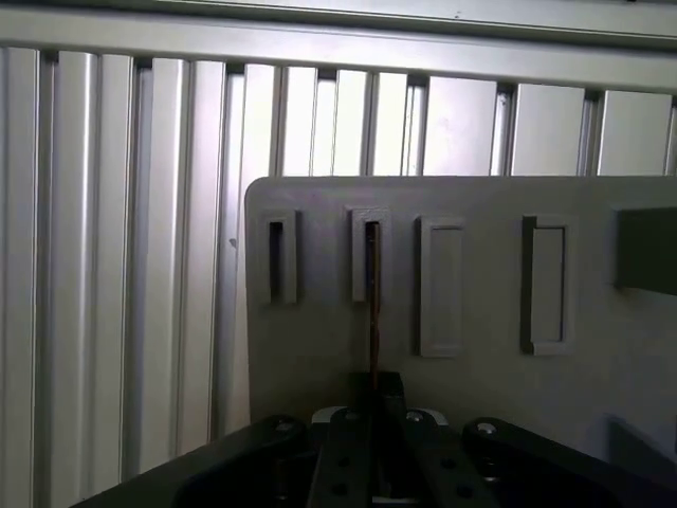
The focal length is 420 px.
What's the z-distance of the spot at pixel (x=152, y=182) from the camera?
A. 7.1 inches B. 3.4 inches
A
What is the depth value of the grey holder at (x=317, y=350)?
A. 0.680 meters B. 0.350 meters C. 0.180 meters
C
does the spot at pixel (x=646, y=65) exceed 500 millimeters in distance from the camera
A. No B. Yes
A
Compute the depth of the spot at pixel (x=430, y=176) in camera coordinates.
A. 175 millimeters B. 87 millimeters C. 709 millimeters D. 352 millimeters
A
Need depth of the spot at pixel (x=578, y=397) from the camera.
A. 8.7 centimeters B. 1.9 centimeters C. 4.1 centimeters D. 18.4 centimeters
D
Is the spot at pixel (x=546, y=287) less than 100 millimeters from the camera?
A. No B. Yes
A
